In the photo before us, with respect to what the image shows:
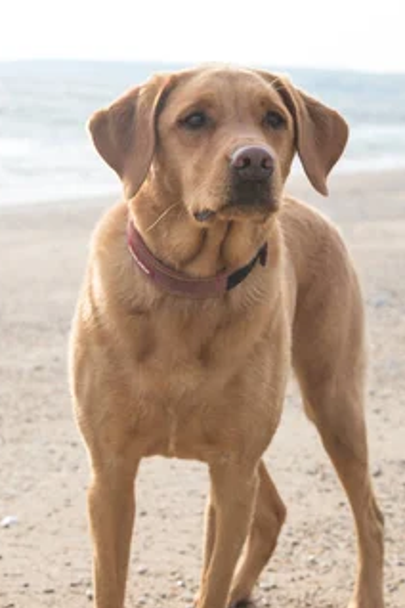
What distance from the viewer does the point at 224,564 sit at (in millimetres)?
3640

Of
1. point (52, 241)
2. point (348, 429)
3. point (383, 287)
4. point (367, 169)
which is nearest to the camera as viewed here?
point (348, 429)

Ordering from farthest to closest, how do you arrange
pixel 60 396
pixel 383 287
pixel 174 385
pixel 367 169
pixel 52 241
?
pixel 367 169 → pixel 52 241 → pixel 383 287 → pixel 60 396 → pixel 174 385

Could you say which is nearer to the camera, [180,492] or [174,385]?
[174,385]

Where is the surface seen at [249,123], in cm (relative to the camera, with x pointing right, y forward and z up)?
(13, 345, 52)

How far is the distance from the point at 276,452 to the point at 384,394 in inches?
47.8

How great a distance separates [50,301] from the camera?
990 cm

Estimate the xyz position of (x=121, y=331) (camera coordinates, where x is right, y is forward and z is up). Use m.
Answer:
(-0.23, 3.44, -0.08)

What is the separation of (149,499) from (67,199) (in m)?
12.3

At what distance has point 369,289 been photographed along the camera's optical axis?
34.1 feet

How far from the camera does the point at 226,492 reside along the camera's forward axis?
11.7 feet

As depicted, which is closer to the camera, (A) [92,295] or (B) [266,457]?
(A) [92,295]

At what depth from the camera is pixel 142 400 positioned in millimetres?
3403

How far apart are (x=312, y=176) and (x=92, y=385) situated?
0.94 m

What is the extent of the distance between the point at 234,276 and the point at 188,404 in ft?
1.30

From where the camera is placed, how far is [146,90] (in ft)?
11.6

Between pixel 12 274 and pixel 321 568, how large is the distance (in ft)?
22.5

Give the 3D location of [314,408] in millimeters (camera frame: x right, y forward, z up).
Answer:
(401, 4286, -374)

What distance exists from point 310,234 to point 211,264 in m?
0.92

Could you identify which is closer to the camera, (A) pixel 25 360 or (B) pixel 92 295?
(B) pixel 92 295

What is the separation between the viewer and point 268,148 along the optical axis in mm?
3262

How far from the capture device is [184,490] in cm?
572

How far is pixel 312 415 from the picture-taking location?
14.1ft
